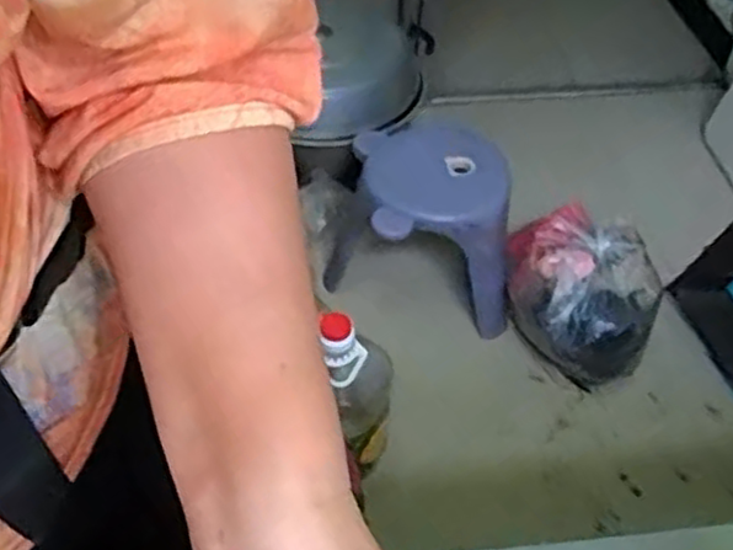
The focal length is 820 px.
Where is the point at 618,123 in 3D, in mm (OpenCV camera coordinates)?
(542, -324, 1788)

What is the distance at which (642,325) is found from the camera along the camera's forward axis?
1.247 m

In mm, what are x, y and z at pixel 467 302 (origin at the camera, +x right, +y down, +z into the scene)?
(171, 47, 1384)

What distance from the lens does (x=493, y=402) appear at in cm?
129.9

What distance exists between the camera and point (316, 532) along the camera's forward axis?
0.751 ft

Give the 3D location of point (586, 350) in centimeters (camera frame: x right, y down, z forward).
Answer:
(33.4, 11.5, 124.8)

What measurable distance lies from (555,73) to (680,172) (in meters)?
0.477

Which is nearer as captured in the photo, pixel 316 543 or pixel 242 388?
pixel 316 543

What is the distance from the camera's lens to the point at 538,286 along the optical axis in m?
1.288

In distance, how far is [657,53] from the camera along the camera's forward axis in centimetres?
186.1

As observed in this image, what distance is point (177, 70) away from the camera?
28.6cm

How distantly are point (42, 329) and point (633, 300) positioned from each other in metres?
1.052

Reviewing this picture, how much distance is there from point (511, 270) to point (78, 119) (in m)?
1.086

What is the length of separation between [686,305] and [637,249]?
0.218 metres

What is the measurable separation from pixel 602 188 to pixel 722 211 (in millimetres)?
245

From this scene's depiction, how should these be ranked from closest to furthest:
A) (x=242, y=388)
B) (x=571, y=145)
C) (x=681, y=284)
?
(x=242, y=388)
(x=681, y=284)
(x=571, y=145)

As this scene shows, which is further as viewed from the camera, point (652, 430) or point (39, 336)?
point (652, 430)

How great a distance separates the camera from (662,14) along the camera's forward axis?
6.295 feet

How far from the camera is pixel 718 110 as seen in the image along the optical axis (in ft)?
5.410

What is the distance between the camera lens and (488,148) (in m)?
1.329

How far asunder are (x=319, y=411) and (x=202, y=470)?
0.040 m

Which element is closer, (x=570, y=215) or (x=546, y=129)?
(x=570, y=215)

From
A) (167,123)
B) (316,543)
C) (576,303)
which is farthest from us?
(576,303)
